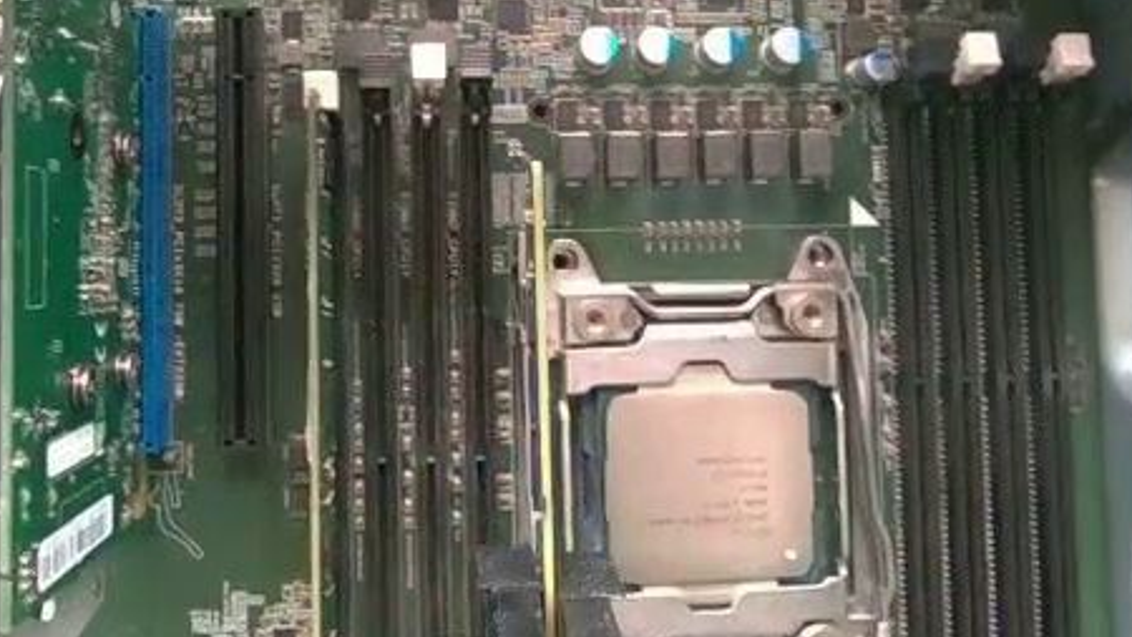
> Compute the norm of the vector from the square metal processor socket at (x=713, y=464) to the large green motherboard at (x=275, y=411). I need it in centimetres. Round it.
9
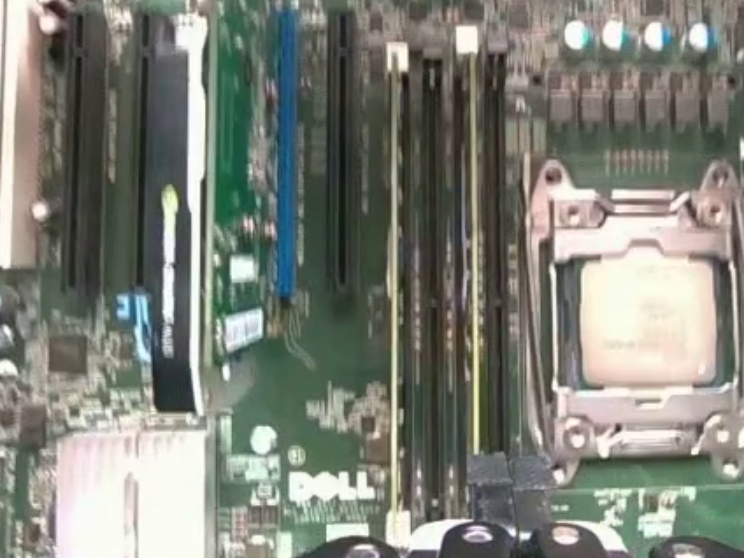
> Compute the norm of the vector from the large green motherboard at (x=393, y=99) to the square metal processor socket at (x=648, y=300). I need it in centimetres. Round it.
10
